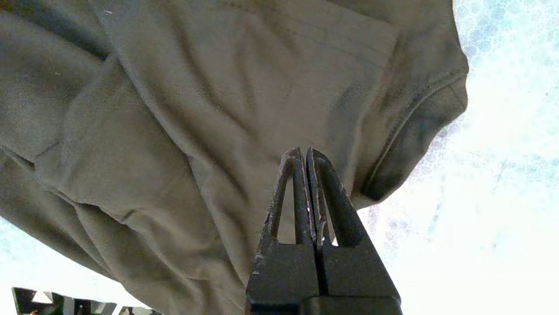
What's the distance from my viewpoint to the cloth at pixel <197, 109>?
[A] 17 centimetres
[B] 11 centimetres
[A] 17 centimetres
Is the gap between the camera and the surface at <368, 32> smaller than 8.2 centimetres?
[A] No
[B] Yes
[A] No
More than 9 centimetres between the camera and the surface at <288, 98>?
[A] Yes
[B] No
[A] Yes
